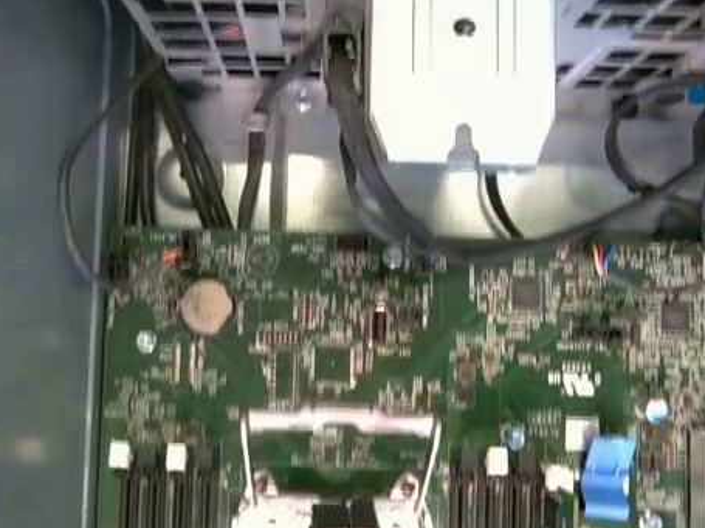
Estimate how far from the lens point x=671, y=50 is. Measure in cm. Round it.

22 cm

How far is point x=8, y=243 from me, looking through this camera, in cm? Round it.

16 cm

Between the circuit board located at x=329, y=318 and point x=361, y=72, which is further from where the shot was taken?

the circuit board located at x=329, y=318

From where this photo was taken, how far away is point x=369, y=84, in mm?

162 mm

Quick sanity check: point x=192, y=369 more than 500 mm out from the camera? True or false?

false

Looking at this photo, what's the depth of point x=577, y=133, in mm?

263 mm

